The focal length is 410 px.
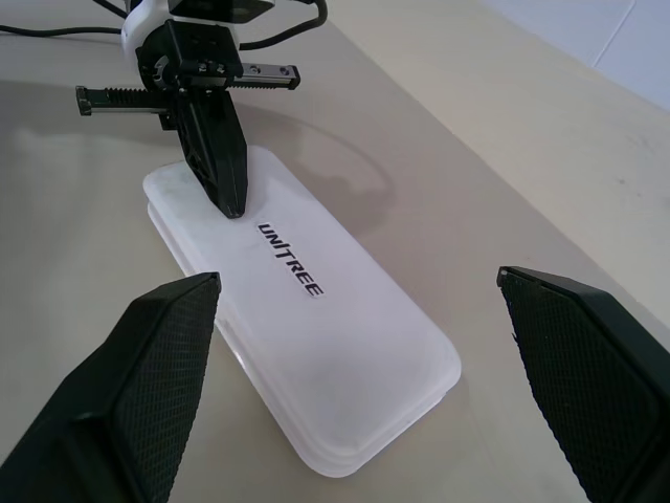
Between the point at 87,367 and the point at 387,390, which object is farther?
the point at 387,390

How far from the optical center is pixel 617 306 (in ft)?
0.23

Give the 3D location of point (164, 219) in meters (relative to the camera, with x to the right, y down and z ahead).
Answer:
(-0.093, -0.018, 0.233)

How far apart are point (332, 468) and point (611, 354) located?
129 millimetres

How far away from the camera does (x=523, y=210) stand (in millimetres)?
335

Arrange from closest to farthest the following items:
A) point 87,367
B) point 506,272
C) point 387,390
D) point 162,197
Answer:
point 87,367, point 506,272, point 387,390, point 162,197

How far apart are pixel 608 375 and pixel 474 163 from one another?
0.33 m

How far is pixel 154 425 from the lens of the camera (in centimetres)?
6.5

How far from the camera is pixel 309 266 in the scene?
0.22 metres

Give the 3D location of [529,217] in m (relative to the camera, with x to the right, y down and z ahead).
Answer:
(0.160, -0.028, 0.329)

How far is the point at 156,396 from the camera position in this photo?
0.07 metres

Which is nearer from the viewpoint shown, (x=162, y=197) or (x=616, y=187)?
(x=162, y=197)

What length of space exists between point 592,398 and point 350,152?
28.9cm

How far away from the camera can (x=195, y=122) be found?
228 mm

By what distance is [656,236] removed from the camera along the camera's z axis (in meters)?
0.34

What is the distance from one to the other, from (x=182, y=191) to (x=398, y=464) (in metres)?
0.19

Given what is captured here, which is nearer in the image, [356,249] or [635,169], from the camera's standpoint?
[356,249]

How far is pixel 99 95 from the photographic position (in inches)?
9.08

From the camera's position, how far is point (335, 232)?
242 mm

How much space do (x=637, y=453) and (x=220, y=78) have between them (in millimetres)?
237

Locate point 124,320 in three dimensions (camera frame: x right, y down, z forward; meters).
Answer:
(-0.035, 0.012, 0.070)

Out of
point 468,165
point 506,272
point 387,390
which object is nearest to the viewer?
point 506,272

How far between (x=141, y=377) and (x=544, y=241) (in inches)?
12.40
